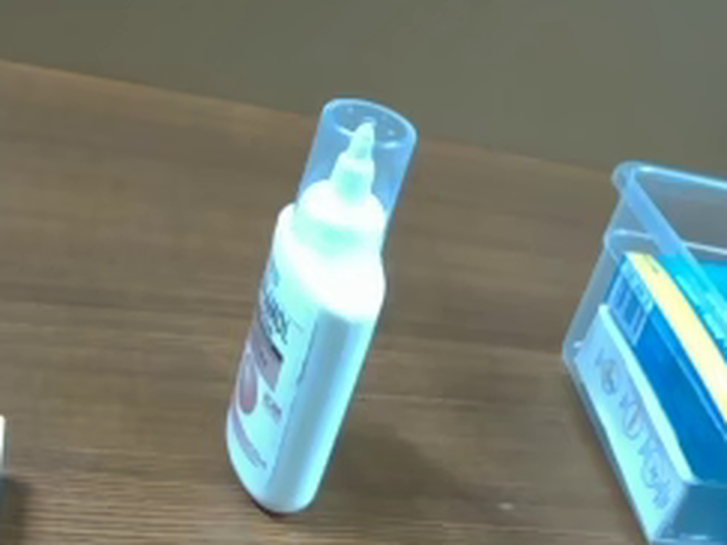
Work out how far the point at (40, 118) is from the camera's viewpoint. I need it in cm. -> 52.1 cm.
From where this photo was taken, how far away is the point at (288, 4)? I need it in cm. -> 57.6 cm.
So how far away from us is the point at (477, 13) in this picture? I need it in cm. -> 59.8 cm.
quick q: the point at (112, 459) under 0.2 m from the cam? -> No.
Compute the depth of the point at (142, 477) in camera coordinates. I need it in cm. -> 33.3 cm.
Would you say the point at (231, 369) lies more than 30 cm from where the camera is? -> Yes.
